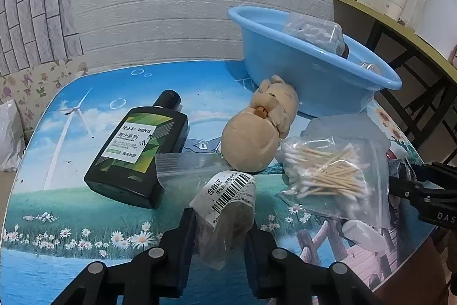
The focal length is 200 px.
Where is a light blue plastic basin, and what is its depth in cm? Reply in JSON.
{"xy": [330, 84], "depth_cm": 17.3}
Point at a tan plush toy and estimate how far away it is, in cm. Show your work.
Position in the image: (252, 133)
Edges: (242, 110), (279, 141)
Span in pixels = √((279 − 242)² + (141 − 110)²) = 48 px
Physical span ≈ 3.7 cm
Depth = focal length × physical span ÷ span in pixels = 200 × 3.7 ÷ 48 = 15.4 cm
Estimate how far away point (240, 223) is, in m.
0.109
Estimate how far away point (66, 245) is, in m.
0.113
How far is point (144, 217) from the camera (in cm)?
13.7
